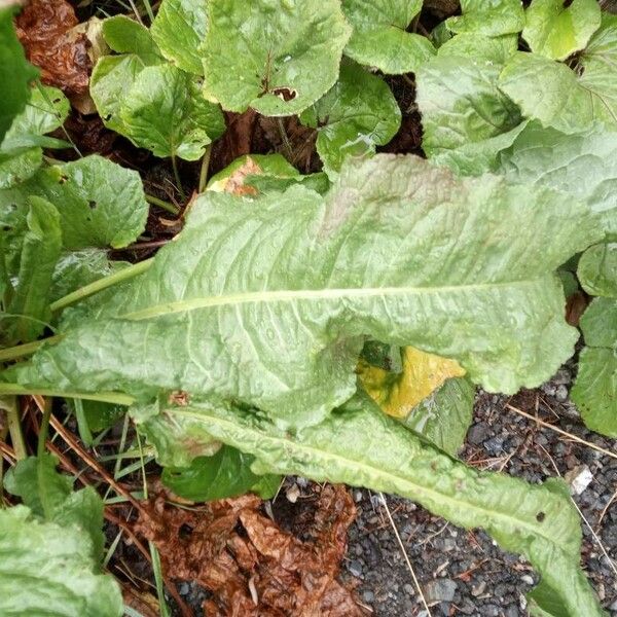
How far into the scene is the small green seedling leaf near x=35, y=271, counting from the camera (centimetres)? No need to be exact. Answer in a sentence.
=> Measured from the camera, the small green seedling leaf near x=35, y=271 is 65 centimetres away.
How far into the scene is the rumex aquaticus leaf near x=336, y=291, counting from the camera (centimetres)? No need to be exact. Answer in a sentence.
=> Measured from the camera, the rumex aquaticus leaf near x=336, y=291 is 60 centimetres away.
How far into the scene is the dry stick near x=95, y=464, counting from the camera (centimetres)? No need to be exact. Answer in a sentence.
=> Measured from the camera, the dry stick near x=95, y=464 is 75 centimetres away.
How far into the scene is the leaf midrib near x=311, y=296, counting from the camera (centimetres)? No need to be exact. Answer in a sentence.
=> Measured from the camera, the leaf midrib near x=311, y=296 is 60 centimetres away.
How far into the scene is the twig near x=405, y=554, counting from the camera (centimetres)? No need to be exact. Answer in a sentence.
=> Measured from the camera, the twig near x=405, y=554 is 78 centimetres away.
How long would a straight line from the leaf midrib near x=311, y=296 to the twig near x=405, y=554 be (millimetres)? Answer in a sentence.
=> Measured in 3D, the distance from the leaf midrib near x=311, y=296 to the twig near x=405, y=554 is 253 millimetres.
